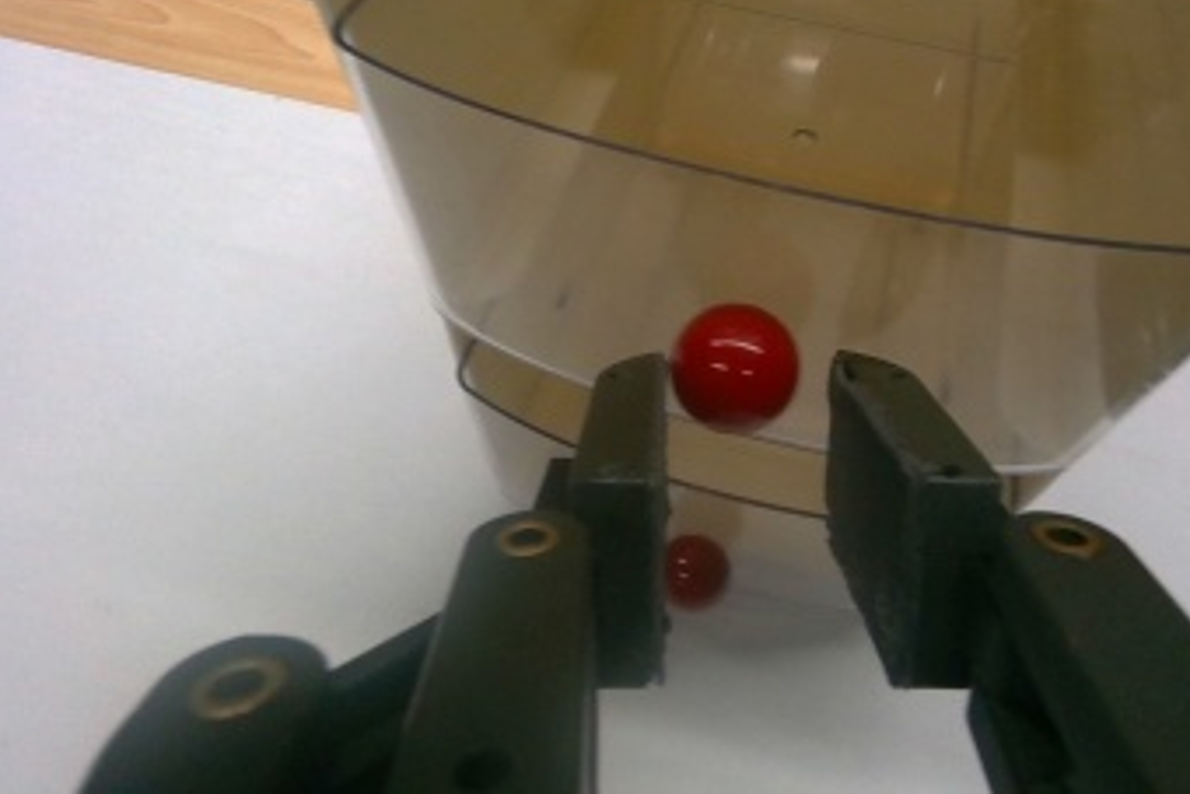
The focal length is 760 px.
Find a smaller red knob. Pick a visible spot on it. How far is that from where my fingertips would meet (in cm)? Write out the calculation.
Where the fingertips would meet: at (740, 432), depth: about 11.2 cm
Smaller red knob: at (698, 571), depth: about 16.8 cm
Ahead = object depth - fingertip depth = 16.8 - 11.2 = 5.6 cm
Right of the fingertips: about -0.5 cm
Down from the fingertips: about 3.5 cm
Distance = sqrt(ahead^2 + right^2 + down^2) = sqrt(5.6^2 + (-0.5)^2 + 3.5^2) = 6.6 cm
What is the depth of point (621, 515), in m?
0.07
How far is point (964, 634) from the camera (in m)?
0.08
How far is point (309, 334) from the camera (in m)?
0.27
